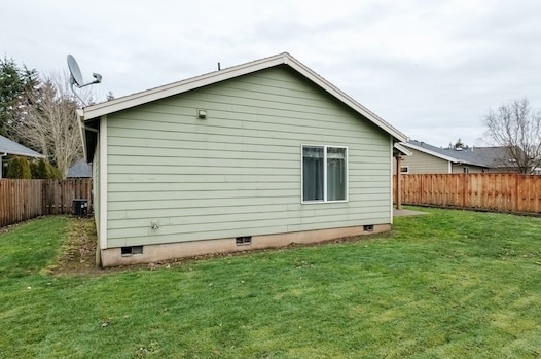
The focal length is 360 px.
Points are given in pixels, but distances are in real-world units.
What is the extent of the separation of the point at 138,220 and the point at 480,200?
13554 millimetres

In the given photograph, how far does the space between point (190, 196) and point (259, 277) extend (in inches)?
93.6

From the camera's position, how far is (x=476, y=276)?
569cm

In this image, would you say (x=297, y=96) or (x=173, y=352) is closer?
(x=173, y=352)

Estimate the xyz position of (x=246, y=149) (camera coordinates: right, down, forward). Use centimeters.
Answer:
(-52, -64, 776)

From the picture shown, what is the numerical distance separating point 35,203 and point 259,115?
1104 centimetres

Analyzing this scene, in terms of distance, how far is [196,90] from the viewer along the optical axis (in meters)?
7.26

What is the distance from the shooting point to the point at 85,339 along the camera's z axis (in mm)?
3611

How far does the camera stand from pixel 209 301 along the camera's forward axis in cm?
464

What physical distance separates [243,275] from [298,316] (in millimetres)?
1842

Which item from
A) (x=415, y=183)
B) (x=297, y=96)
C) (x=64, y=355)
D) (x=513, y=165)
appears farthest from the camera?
(x=513, y=165)

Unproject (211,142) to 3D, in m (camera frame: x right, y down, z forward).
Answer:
(-1.22, -0.76, 7.39)

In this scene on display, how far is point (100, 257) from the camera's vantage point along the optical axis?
654cm

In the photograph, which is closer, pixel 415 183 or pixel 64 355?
pixel 64 355

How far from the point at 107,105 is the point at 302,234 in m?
4.93

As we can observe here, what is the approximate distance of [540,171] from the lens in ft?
99.0

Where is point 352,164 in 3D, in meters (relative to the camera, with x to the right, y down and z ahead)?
(2.08, -0.39, 9.11)

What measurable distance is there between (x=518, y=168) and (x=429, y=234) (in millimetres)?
21846

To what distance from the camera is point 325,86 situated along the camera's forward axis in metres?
8.50

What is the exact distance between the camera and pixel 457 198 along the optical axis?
1547 centimetres

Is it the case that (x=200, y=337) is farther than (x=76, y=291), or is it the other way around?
(x=76, y=291)

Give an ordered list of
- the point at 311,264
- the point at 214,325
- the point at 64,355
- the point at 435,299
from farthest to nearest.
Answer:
the point at 311,264 > the point at 435,299 > the point at 214,325 > the point at 64,355

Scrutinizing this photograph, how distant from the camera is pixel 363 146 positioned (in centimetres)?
934
